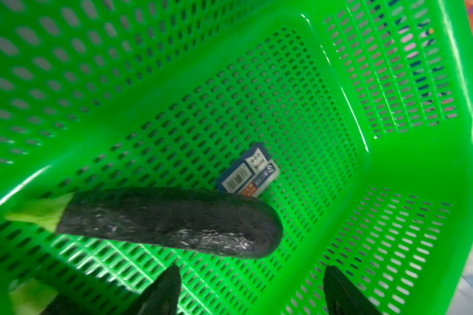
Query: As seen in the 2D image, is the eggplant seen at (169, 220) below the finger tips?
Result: no
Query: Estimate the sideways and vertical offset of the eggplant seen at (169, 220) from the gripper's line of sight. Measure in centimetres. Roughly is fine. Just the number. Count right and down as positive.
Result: [-5, -1]
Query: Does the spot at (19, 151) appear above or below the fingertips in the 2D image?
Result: above
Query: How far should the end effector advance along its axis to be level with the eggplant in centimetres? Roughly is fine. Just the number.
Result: 3
